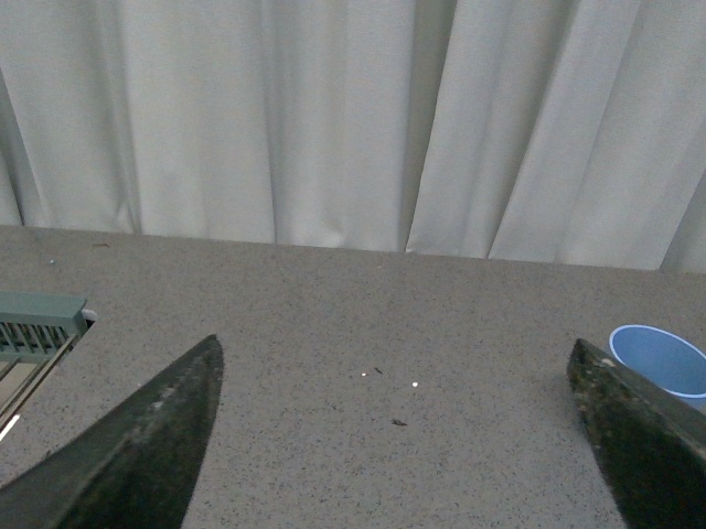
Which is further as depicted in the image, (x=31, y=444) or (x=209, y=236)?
(x=209, y=236)

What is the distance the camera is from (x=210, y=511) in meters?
0.333

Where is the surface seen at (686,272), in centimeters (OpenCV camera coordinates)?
(51.5, 0.1, 67.3)

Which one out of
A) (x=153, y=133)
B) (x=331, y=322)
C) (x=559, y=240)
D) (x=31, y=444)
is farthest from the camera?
(x=559, y=240)

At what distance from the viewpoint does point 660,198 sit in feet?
1.969

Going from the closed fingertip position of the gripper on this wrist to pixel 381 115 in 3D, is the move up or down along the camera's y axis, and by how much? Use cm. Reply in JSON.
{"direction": "up", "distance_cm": 21.5}

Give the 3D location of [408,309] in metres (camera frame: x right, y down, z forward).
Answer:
(0.070, 0.047, 0.552)

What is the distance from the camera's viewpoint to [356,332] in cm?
51.1

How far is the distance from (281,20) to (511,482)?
0.535m

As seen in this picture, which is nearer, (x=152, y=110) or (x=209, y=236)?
(x=152, y=110)

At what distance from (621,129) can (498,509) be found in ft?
1.574

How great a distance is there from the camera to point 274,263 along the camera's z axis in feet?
2.035

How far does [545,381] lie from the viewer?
464 mm

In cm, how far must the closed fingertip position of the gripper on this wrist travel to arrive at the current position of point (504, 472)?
33.6

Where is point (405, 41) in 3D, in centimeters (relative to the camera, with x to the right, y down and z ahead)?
(6.1, -26.6, 50.5)

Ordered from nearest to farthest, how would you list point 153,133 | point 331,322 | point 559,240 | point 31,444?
point 31,444 → point 331,322 → point 153,133 → point 559,240

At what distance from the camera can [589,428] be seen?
0.295 feet

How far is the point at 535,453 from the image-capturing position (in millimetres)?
392

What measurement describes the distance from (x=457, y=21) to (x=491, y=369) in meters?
0.382

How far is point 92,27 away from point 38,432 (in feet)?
1.497

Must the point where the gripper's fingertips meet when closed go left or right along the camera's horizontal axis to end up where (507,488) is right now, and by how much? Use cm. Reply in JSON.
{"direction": "right", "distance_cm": 11.9}

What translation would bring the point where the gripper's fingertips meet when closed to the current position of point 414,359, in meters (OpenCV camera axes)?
(0.056, 0.077, 0.376)

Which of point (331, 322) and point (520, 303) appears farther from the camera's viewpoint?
point (520, 303)

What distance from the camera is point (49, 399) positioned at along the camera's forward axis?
1.343 feet

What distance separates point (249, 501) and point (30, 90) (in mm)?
556

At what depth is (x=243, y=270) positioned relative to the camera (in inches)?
23.63

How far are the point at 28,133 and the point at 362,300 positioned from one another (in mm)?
490
